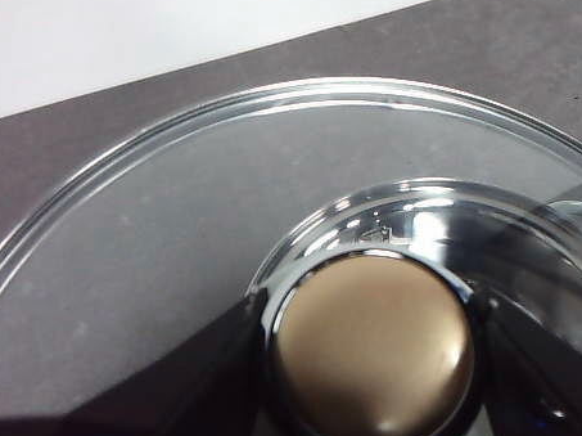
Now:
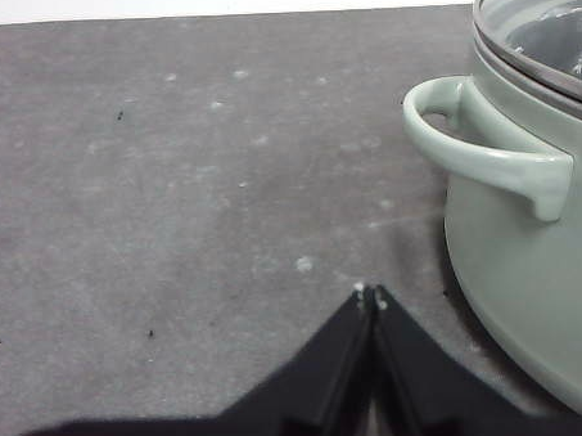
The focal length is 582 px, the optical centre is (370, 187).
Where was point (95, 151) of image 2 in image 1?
out of view
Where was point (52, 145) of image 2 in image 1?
out of view
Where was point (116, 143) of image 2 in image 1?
out of view
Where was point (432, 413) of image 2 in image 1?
on the gripper
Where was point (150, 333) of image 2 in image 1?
out of view
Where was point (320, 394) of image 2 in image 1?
on the gripper
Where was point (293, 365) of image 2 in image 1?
on the gripper
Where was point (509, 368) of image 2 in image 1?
out of view
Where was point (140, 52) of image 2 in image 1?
out of view
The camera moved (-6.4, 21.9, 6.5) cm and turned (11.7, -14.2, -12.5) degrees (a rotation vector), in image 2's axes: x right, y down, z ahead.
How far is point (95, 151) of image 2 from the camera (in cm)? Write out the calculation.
Match in image 1: out of view, so can't triangulate
Estimated depth ≈ 43.3 cm
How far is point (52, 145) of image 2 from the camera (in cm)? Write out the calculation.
Match in image 1: out of view, so can't triangulate
Estimated depth ≈ 43.9 cm
